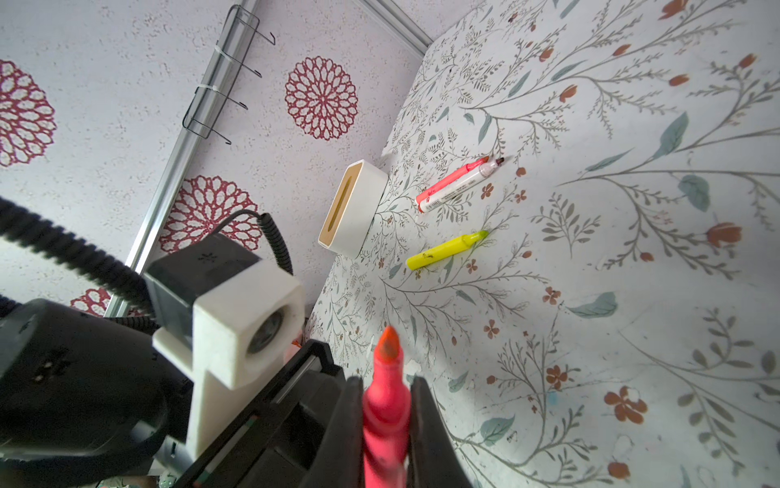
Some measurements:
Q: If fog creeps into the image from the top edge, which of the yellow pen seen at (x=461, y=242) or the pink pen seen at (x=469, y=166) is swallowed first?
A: the pink pen
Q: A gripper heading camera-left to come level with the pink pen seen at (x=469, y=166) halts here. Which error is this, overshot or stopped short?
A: overshot
